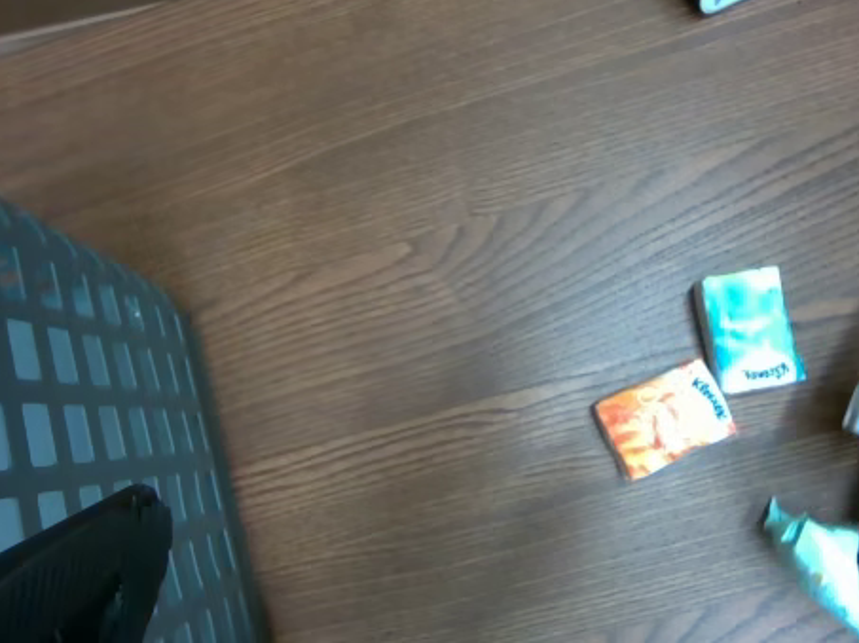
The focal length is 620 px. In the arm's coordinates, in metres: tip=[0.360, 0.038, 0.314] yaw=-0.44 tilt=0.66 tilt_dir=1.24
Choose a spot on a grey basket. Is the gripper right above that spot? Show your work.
Grey basket: at (48, 397)
Going straight down, the gripper lands at: (534, 448)
Error right in the image ≈ -0.198 m
Error up in the image ≈ 0.024 m
Image right, in the arm's axes = (cos(yaw), sin(yaw)) = (cos(-0.44), sin(-0.44)) = (0.905, -0.426)
Image up, in the arm's axes = (-sin(yaw), cos(yaw)) = (0.426, 0.905)
Move = error right * image right + error up * image up = -0.198 * (0.905, -0.426) + 0.024 * (0.426, 0.905) = (-0.169, 0.106) m
New position = tip + move = (0.360, 0.038) + (-0.169, 0.106) = (0.191, 0.144) m
Distance to move = sqrt((-0.169)^2 + 0.106^2) = 0.199 m
Lined up (within 0.02 m)? 0.199 >= 0.02, so no
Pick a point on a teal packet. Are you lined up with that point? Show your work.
Teal packet: at (740, 298)
Going straight down, the gripper lands at: (534, 448)
Error right in the image ≈ 0.130 m
Error up in the image ≈ 0.093 m
Image right, in the arm's axes = (cos(yaw), sin(yaw)) = (cos(-0.44), sin(-0.44)) = (0.905, -0.426)
Image up, in the arm's axes = (-sin(yaw), cos(yaw)) = (0.426, 0.905)
Move = error right * image right + error up * image up = 0.130 * (0.905, -0.426) + 0.093 * (0.426, 0.905) = (0.157, 0.029) m
New position = tip + move = (0.360, 0.038) + (0.157, 0.029) = (0.517, 0.067) m
Distance to move = sqrt(0.157^2 + 0.029^2) = 0.160 m
Lined up (within 0.02 m)? 0.160 >= 0.02, so no
